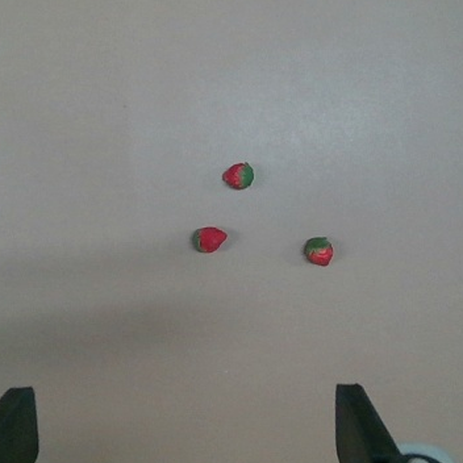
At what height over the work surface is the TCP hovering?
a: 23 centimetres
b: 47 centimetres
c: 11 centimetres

b

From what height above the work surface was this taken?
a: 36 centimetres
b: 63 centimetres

b

